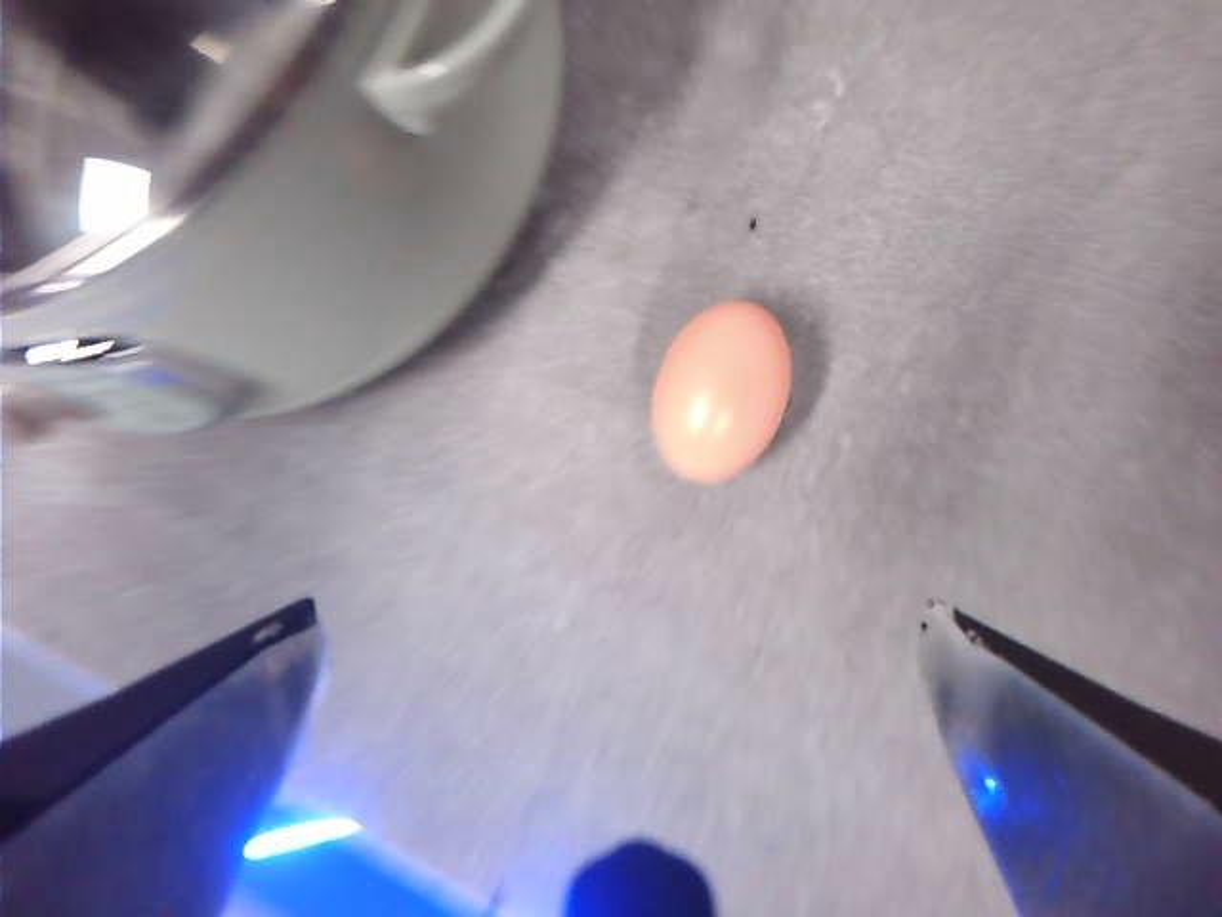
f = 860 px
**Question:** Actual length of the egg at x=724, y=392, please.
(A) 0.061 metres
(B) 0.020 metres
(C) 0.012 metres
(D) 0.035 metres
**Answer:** A

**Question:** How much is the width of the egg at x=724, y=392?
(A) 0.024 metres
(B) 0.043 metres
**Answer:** B

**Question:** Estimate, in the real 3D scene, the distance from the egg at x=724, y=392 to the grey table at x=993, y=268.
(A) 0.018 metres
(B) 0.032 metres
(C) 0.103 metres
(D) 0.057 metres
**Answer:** C

